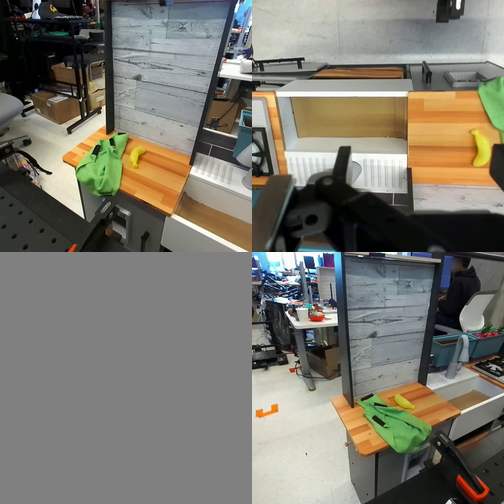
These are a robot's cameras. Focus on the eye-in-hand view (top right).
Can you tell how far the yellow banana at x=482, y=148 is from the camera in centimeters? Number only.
58.6
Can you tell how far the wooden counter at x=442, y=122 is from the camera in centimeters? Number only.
58.8
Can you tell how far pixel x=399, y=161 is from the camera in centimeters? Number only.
66.6
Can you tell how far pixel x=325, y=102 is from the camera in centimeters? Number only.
72.8
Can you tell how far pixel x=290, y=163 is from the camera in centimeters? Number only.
70.6
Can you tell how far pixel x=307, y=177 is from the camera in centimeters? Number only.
71.7
